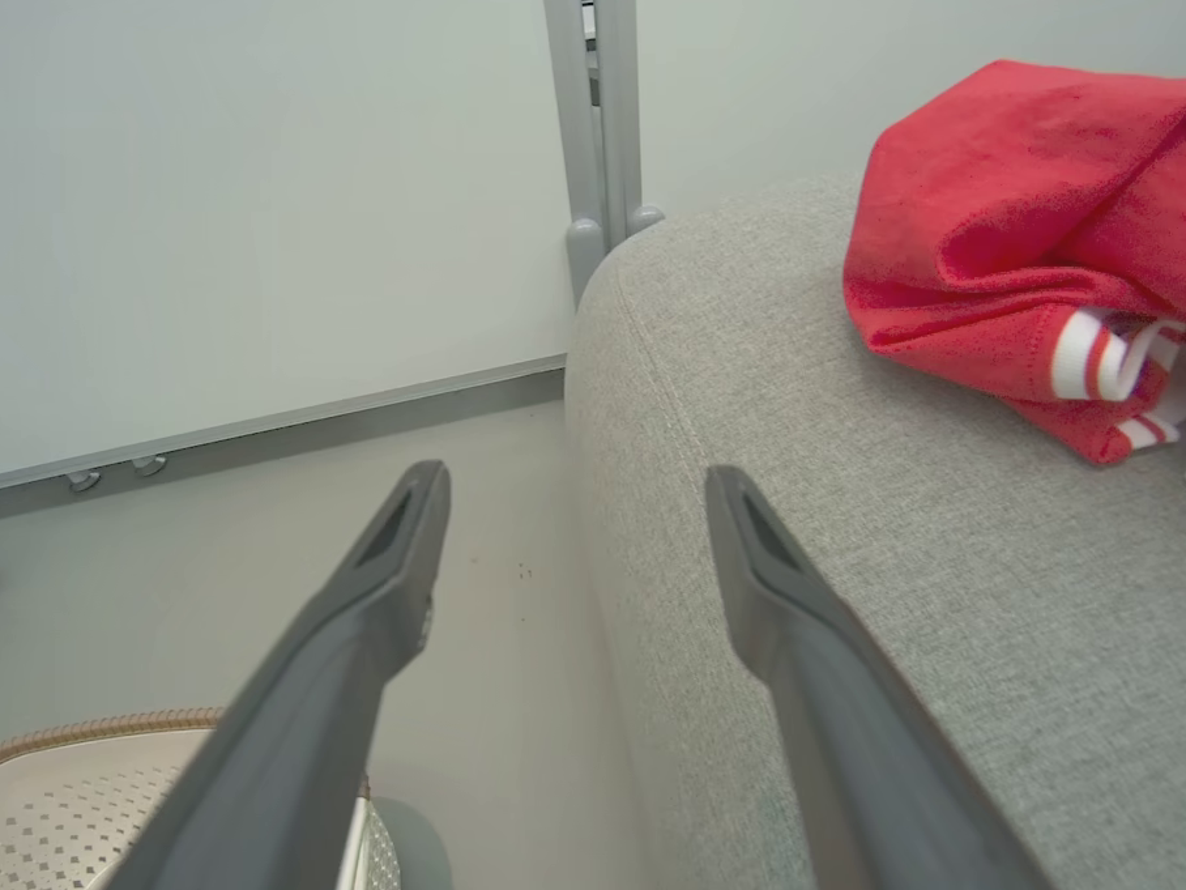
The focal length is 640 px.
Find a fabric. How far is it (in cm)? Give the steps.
Position in the image: (1105, 211)
Endpoints: (1105, 461), (1143, 78)
Apparent size = √((1143 - 1105)² + (461 - 78)²) = 385 px
Actual size ≈ 10.6 cm
Distance from the camera = focal length × actual size / apparent size = 640 × 10.6 / 385 = 17.6 cm
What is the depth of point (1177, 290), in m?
0.158
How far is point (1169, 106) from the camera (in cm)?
15.7
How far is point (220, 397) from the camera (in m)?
0.726
